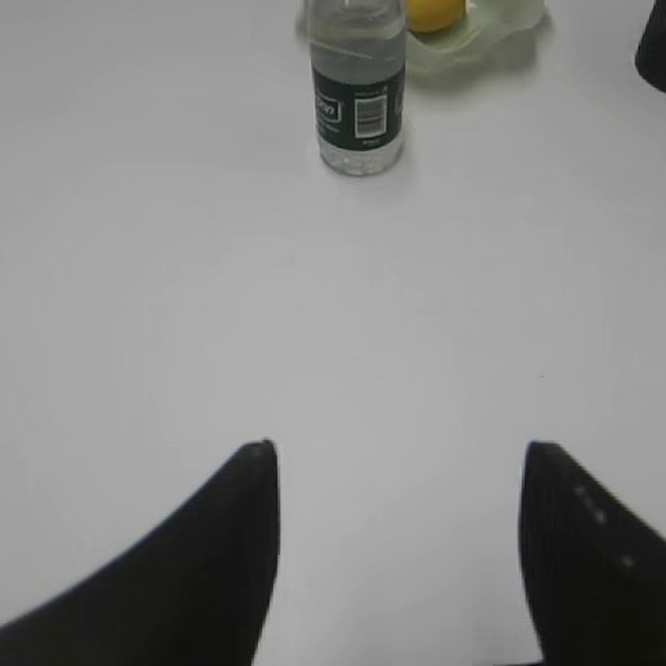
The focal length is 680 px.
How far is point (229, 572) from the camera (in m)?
0.09
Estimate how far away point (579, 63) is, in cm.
54.5
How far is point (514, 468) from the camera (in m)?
0.35
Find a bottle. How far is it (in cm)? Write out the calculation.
Position in the image: (357, 83)
Edge pixels: (314, 88), (404, 88)
Apparent span = 404 - 314 = 90 px
True span ~ 5.6 cm
Distance from the camera = focal length * true span / apparent span = 680 * 5.6 / 90 = 42.3 cm
